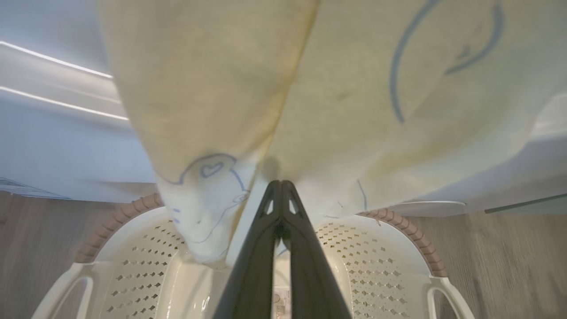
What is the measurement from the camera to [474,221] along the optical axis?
395mm

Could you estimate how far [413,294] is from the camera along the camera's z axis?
0.553 ft

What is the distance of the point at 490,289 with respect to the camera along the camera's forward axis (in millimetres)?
353

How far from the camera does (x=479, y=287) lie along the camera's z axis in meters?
0.351

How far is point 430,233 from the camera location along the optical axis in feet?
1.192

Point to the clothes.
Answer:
(355,111)

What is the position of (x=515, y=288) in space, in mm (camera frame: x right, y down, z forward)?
(434, 245, 366)

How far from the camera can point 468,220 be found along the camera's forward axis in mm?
392

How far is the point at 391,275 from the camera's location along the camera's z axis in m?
0.186

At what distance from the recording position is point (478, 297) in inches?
13.52

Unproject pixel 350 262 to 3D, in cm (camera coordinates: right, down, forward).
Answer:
(7.6, 11.8, 23.7)
